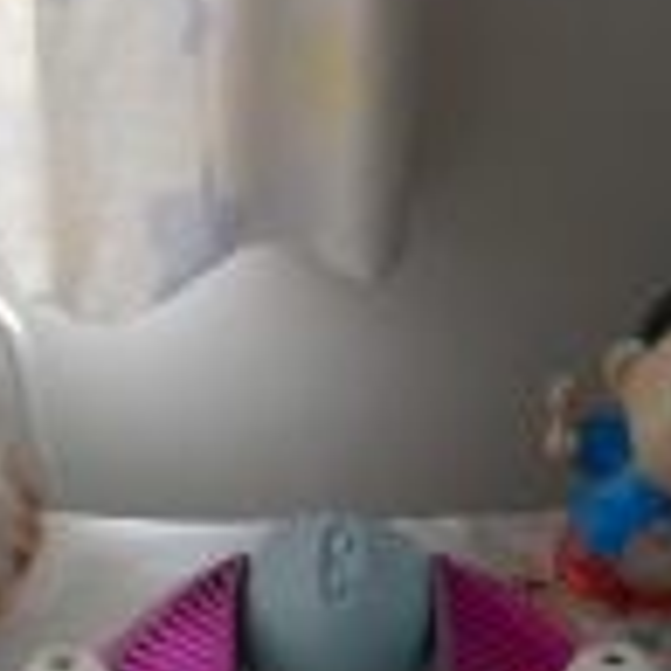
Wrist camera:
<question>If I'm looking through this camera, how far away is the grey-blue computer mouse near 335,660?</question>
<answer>105 millimetres.</answer>
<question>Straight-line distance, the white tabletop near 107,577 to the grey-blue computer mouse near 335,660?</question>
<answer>295 millimetres.</answer>
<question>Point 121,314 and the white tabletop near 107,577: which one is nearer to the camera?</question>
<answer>The white tabletop near 107,577.</answer>
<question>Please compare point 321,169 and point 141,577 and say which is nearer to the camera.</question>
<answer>Point 141,577.</answer>
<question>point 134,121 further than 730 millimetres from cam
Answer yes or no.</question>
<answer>No.</answer>
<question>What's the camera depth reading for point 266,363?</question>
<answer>604 millimetres.</answer>
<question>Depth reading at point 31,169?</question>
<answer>421 millimetres.</answer>
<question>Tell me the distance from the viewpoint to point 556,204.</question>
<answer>543 millimetres.</answer>
